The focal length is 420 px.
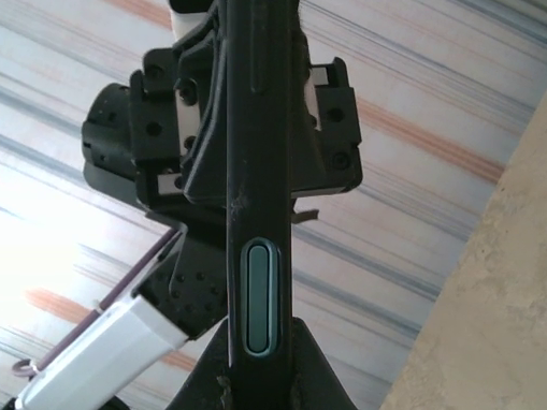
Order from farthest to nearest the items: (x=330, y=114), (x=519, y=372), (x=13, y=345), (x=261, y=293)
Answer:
(x=13, y=345)
(x=519, y=372)
(x=330, y=114)
(x=261, y=293)

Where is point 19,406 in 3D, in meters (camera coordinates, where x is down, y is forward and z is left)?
(0.167, 0.344, 0.210)

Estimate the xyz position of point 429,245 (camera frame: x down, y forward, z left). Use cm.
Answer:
(6.8, 72.3, -26.2)

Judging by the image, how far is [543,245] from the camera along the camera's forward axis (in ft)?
1.631

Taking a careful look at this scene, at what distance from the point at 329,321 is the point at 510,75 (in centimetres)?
50.3

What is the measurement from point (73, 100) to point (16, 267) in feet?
1.005

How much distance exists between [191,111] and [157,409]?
0.740 meters

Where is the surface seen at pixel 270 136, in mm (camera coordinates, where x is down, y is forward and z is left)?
(-11, 67, 1)

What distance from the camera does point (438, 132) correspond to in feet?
2.292

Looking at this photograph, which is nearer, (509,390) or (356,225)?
(509,390)

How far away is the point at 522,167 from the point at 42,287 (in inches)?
30.92

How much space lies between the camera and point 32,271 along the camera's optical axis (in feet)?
2.351

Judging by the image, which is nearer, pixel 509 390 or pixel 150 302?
pixel 150 302

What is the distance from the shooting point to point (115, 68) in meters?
0.677

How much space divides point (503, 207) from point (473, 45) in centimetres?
26.9

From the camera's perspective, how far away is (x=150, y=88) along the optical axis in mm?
176

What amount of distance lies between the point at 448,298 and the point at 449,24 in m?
0.430

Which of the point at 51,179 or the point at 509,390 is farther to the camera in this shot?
the point at 51,179

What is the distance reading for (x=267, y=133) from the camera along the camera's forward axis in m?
0.067

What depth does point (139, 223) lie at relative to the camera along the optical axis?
0.710m

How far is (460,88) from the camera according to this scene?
689mm

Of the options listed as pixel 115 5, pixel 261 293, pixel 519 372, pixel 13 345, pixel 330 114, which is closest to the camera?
pixel 261 293

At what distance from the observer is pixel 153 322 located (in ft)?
1.017
